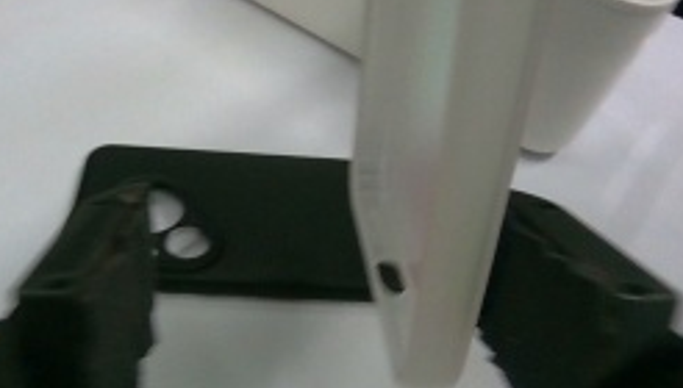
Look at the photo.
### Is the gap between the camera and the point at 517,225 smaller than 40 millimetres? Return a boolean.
False

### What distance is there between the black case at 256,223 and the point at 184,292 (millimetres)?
43 millimetres.

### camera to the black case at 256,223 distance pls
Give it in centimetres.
26 centimetres.

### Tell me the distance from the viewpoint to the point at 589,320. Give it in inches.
3 inches.

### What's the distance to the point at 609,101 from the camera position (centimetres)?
39 centimetres.

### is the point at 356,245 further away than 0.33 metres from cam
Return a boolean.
False

